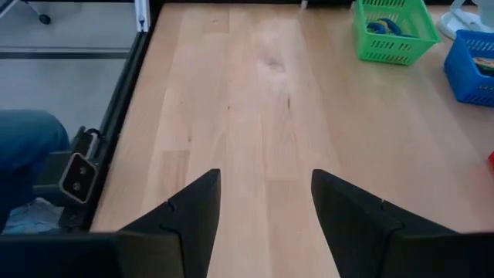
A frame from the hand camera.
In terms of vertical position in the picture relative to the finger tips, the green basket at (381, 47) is further up.
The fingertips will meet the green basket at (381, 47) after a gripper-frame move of 8.2 inches to the right, 2.0 inches up and 13.0 inches forward.
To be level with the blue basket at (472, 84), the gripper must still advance 10.1 inches.
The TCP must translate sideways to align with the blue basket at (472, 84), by 12.0 inches to the right.
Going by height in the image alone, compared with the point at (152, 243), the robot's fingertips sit higher.
